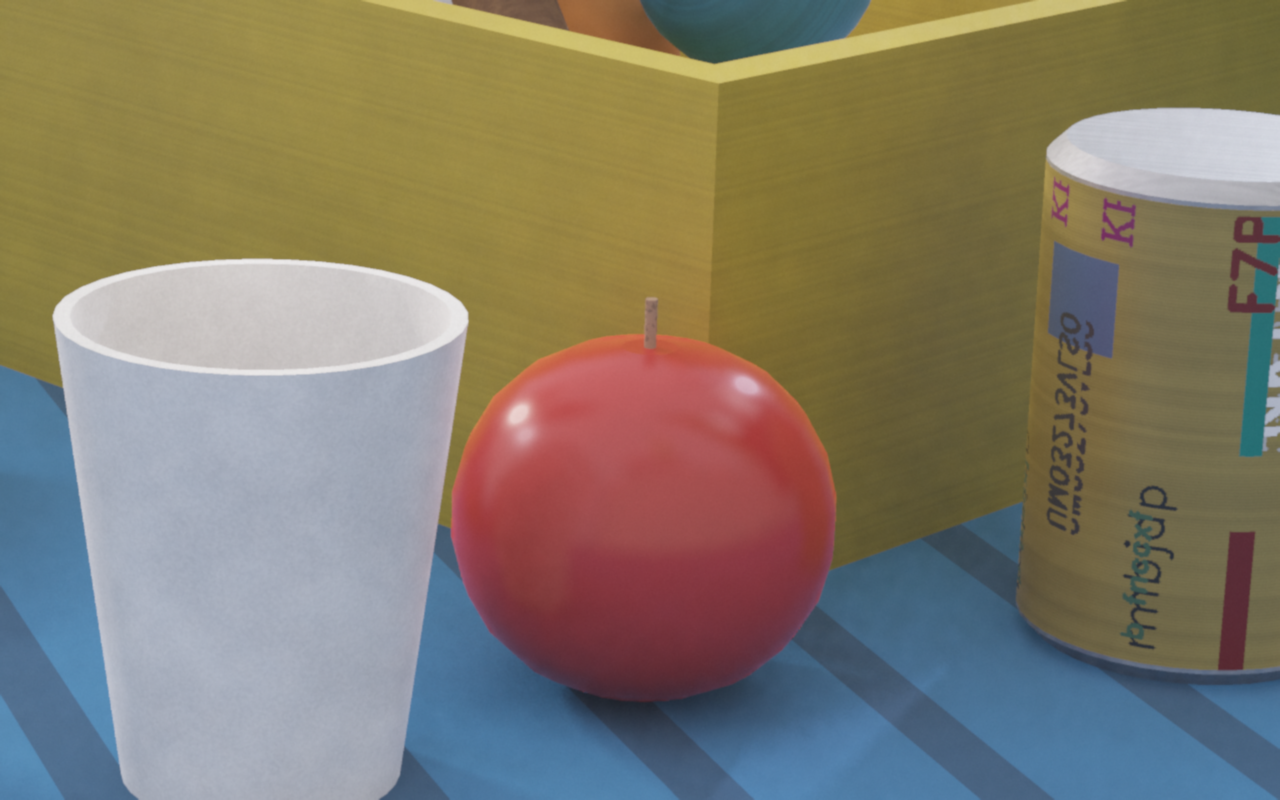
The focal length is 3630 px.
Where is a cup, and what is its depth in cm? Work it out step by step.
Pixel: (260, 515)
Edge pixels: (85, 529), (436, 529)
Size in the image = 436 - 85 = 351 px
True size ≈ 6.6 cm
Depth = focal length × true size / size in the image = 3630 × 6.6 / 351 = 68.3 cm
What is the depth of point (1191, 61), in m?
0.891
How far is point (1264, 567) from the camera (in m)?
0.760
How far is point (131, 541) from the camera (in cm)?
67.0
